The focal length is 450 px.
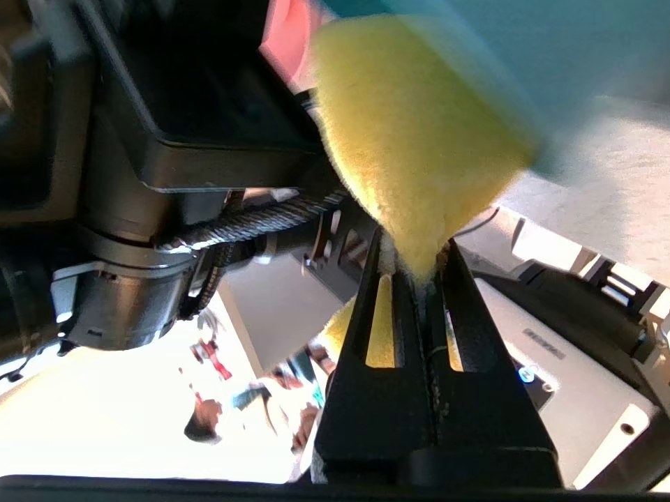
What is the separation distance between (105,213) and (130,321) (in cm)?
5.3

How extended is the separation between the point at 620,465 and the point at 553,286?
184 millimetres

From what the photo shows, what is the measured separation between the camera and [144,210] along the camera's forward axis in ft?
0.51

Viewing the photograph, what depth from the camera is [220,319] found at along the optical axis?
1546mm

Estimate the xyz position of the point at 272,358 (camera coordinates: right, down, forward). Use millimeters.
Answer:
(-214, 379, 1600)

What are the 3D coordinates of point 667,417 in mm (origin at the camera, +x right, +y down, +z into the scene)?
(272, 137, 343)

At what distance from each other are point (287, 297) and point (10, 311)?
1.59m

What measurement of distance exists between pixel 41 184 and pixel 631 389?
1.416ft

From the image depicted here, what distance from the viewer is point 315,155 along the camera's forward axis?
0.450ft

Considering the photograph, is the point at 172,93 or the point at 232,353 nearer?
the point at 172,93

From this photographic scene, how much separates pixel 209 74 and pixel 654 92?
0.23m

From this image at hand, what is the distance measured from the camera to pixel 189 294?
0.664ft

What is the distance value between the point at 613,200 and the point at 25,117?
290 millimetres

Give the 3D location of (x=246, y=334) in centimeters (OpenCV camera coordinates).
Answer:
(-29.3, 28.2, 153.5)

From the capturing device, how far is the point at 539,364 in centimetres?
36.6

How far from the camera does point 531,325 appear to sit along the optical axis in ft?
1.32

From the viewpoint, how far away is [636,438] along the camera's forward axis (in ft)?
1.17

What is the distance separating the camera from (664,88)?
227 millimetres

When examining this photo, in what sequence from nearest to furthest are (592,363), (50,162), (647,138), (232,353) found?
(50,162) < (647,138) < (592,363) < (232,353)

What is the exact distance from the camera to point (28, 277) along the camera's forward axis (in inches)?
6.09

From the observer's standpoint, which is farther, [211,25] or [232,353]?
[232,353]

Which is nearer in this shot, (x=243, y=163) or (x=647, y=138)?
(x=243, y=163)

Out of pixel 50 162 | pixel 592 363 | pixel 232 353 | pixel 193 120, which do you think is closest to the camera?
pixel 193 120
